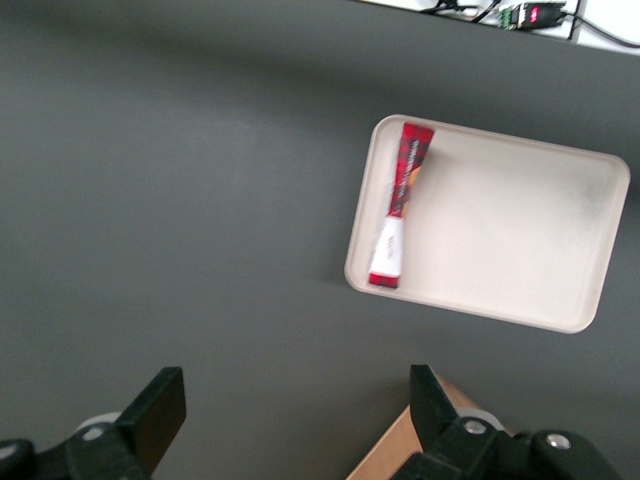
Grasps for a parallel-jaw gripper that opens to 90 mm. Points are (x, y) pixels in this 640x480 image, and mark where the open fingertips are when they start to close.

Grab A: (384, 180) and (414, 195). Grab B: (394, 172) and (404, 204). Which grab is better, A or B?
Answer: A

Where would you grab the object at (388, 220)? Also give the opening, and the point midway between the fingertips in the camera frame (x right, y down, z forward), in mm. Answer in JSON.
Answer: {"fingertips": [[379, 204], [410, 210]], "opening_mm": 42, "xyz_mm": [94, -49, 505]}

